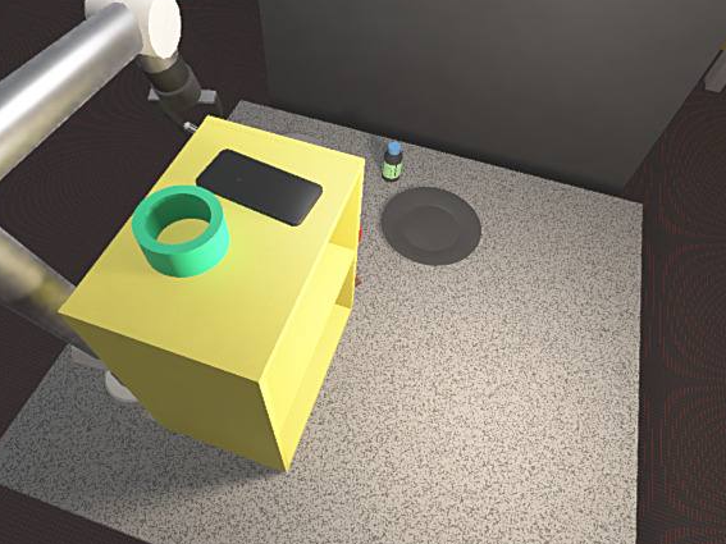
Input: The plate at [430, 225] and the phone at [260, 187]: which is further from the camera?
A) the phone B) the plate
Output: B
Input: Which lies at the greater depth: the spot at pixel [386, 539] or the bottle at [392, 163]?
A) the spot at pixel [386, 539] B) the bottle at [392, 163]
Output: B
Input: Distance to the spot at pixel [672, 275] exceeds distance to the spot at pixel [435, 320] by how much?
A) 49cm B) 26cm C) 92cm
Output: C
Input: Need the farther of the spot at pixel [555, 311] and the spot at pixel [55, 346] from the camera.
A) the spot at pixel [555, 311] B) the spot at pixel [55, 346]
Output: B
